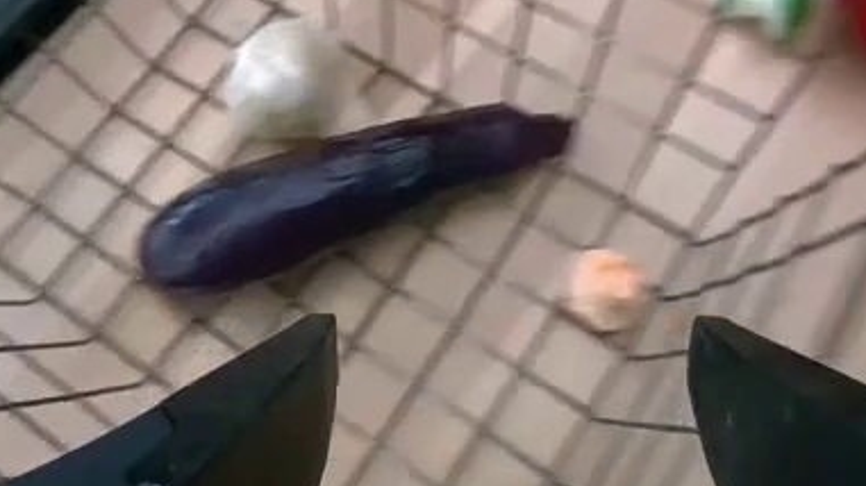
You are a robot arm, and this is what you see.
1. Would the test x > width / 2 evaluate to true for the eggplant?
No.
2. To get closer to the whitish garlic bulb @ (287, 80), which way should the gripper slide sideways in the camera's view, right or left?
Left.
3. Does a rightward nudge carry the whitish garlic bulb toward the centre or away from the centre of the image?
Toward the centre.
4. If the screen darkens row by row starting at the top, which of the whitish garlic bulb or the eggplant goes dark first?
The whitish garlic bulb.
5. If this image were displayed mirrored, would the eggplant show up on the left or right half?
Right.
